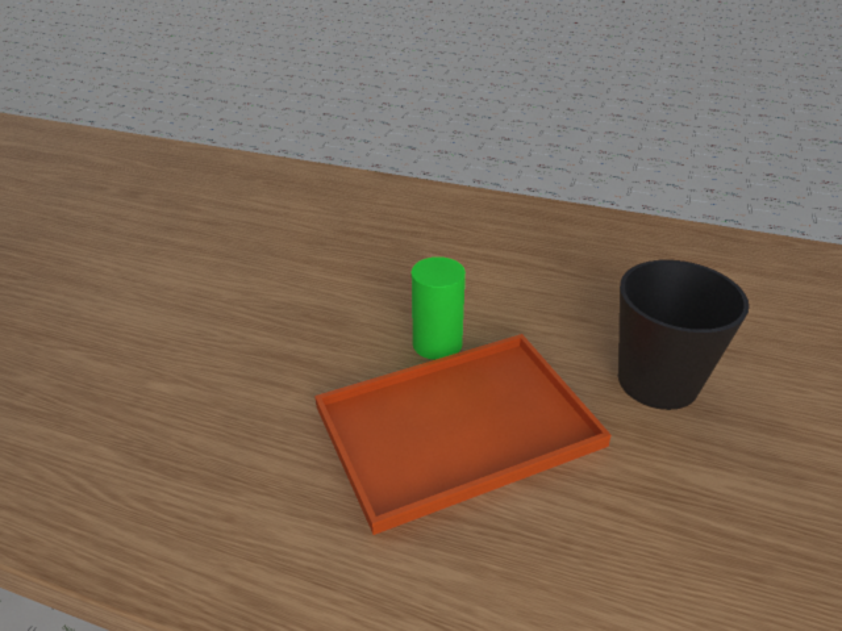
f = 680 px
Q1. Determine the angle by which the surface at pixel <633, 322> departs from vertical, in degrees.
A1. 9 deg.

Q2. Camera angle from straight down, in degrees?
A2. 52 deg.

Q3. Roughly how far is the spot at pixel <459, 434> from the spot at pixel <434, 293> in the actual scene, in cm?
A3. 10 cm.

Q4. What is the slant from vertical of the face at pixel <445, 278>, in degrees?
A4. 90 deg.

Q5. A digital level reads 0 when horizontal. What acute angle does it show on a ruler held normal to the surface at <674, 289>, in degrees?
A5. 9 deg.

